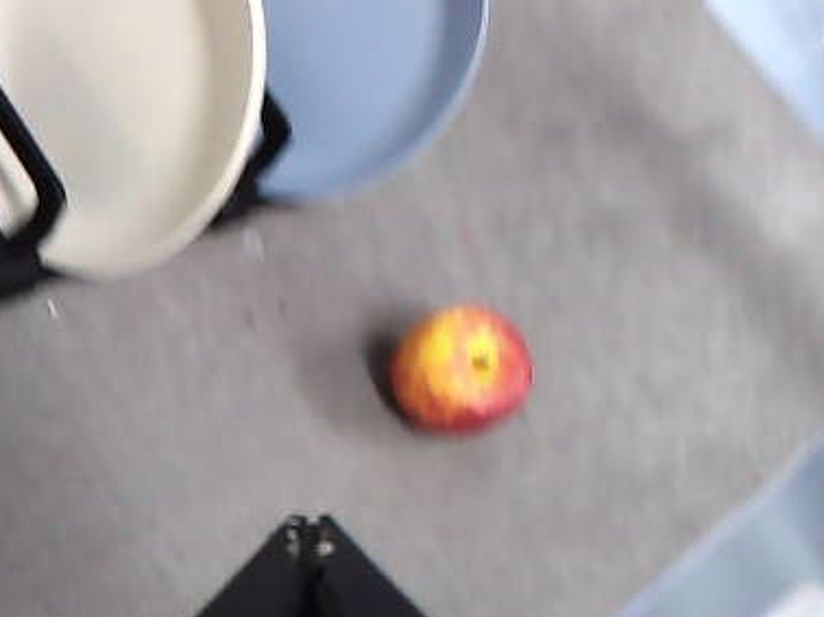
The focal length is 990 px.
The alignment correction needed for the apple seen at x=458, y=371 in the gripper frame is 7.8 centimeters right and 11.9 centimeters down.
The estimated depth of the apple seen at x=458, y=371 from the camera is 51.5 centimeters.
